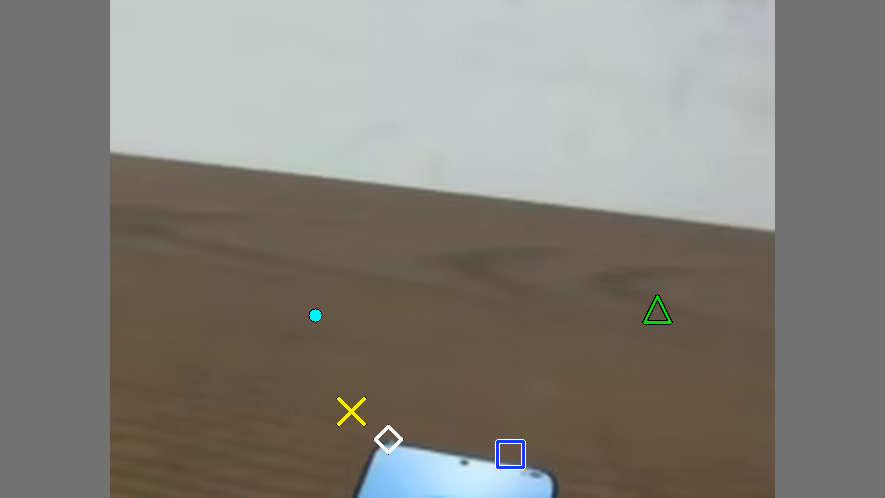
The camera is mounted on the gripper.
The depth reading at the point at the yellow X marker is 39.8 centimetres.
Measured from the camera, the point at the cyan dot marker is 46.6 centimetres away.
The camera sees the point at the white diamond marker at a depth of 37.2 centimetres.
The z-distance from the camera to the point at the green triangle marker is 50.7 centimetres.
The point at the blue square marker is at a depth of 38.3 centimetres.
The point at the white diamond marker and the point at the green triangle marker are 19.7 centimetres apart.
